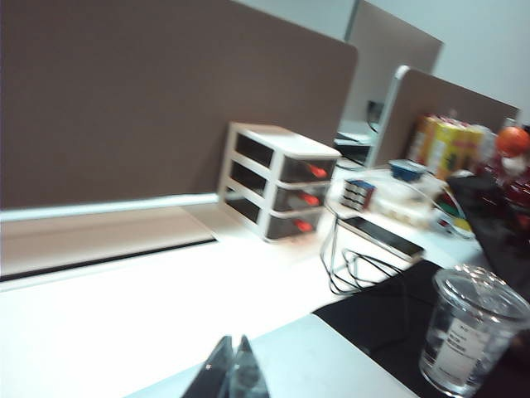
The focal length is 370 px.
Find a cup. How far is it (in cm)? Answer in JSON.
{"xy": [479, 313], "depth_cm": 34.2}
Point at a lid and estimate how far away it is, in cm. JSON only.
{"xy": [474, 289], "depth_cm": 36.9}
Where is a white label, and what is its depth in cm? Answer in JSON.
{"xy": [460, 351], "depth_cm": 36.0}
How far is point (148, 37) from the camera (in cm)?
50.0
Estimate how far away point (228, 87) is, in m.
0.620
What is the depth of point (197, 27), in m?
0.539
